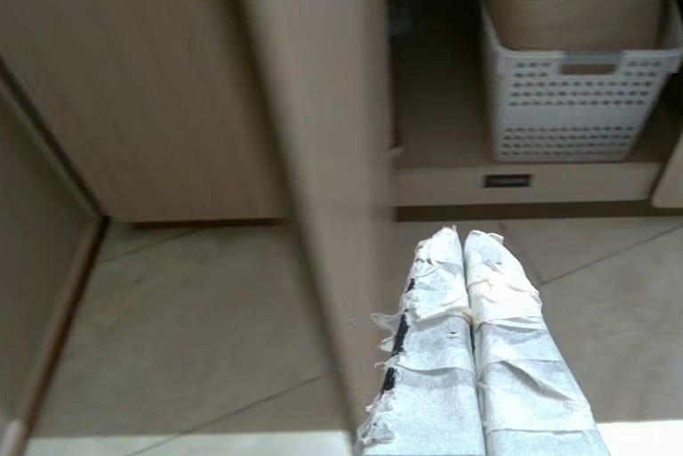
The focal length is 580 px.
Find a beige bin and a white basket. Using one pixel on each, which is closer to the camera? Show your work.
Beige bin: at (568, 4), depth ≈ 72.3 cm
White basket: at (568, 111), depth ≈ 84.0 cm
Comparison: 72.3 < 84.0
Closer: beige bin
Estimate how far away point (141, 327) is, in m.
0.856
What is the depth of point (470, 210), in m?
0.941
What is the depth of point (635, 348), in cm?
82.4
